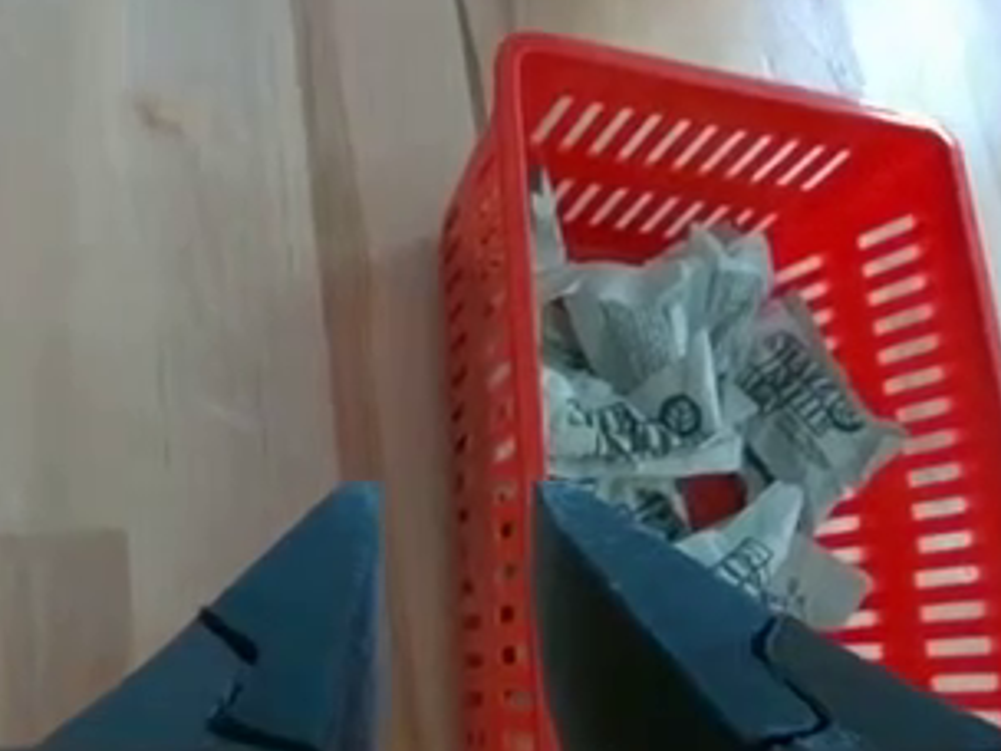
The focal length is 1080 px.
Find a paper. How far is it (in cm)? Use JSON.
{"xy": [821, 443], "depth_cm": 23.5}
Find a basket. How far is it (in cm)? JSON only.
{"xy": [673, 146], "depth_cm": 22.7}
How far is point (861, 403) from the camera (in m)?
0.23
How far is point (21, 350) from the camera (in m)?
0.20
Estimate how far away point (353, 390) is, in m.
0.23
